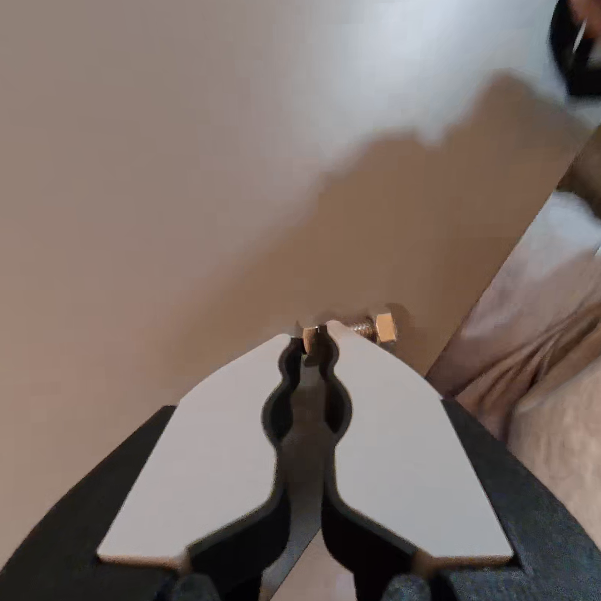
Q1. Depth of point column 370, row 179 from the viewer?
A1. 7.7in

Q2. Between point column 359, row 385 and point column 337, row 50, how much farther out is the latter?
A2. 4.2in

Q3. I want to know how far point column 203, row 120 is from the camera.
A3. 7.1in

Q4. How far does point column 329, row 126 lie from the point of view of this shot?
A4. 7.7in

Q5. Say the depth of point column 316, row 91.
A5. 7.8in

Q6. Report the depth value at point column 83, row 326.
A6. 5.8in

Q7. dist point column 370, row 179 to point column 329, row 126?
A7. 1.1in

